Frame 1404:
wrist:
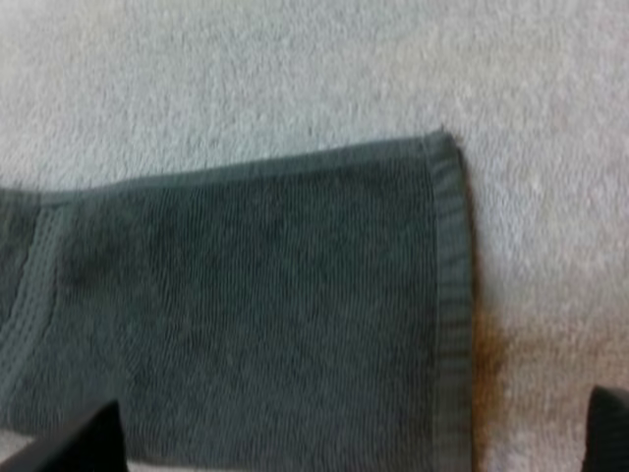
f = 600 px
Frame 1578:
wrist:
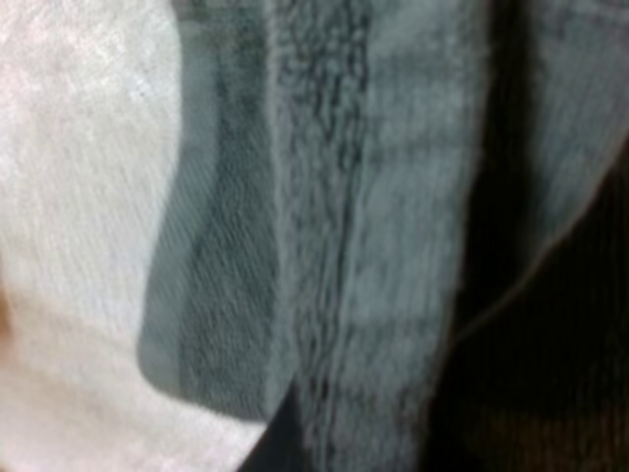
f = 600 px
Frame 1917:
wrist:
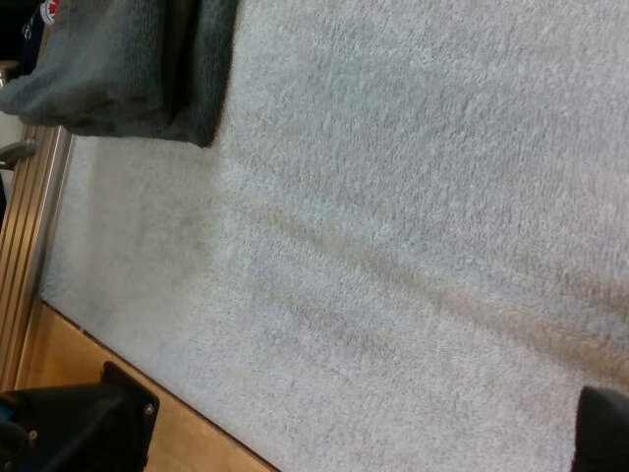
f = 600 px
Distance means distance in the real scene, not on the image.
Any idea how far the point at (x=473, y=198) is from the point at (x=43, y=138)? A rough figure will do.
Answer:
528 mm
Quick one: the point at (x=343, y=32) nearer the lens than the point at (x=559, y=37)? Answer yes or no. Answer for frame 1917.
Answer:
no
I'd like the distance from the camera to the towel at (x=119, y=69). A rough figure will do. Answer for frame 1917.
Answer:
400 mm
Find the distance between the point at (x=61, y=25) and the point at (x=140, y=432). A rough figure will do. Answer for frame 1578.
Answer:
197 mm
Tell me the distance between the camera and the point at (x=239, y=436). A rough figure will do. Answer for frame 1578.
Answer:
260 mm
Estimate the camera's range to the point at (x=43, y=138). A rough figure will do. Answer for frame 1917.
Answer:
661 mm
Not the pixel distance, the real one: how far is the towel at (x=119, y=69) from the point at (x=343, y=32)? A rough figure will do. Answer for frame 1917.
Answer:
151 mm
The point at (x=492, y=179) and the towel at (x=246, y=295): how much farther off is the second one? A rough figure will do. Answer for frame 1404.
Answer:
41 mm
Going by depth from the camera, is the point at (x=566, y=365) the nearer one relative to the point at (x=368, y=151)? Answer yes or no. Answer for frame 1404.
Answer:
yes
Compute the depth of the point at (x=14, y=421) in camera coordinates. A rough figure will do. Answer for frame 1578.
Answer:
416 mm
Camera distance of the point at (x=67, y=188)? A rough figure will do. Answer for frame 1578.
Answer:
276 mm
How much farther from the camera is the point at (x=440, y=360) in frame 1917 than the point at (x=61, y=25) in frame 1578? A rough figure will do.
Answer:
77 mm
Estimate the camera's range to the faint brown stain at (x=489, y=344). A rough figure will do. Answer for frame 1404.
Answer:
241 mm
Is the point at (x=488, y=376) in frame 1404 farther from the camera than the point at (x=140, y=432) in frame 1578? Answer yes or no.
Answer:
no
